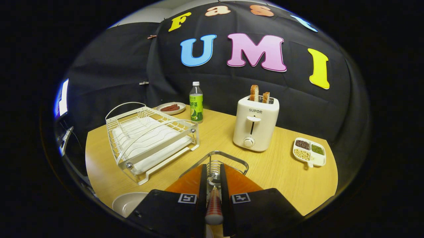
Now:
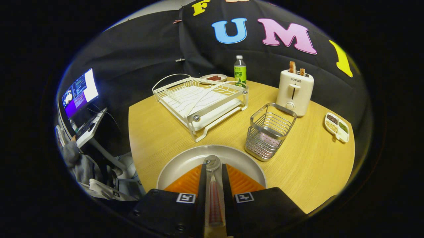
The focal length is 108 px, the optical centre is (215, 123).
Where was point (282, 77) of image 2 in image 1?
[240, 108]
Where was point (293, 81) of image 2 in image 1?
[252, 112]
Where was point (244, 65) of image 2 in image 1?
[201, 93]
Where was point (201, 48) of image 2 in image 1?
[166, 71]
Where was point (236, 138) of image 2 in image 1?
hidden
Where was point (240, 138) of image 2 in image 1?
hidden
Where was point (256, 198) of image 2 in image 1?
on the gripper
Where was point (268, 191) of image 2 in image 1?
on the gripper
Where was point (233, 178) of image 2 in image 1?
on the gripper
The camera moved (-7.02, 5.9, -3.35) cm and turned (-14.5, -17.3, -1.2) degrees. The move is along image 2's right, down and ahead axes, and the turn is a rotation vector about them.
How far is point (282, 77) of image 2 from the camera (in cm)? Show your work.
Same point in image 1: (240, 108)
Lens distortion: too large to triangulate
Estimated depth: about 27.7 cm
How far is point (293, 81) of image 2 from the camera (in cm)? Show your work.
Same point in image 1: (252, 112)
Lens distortion: too large to triangulate
Estimated depth: about 24.6 cm
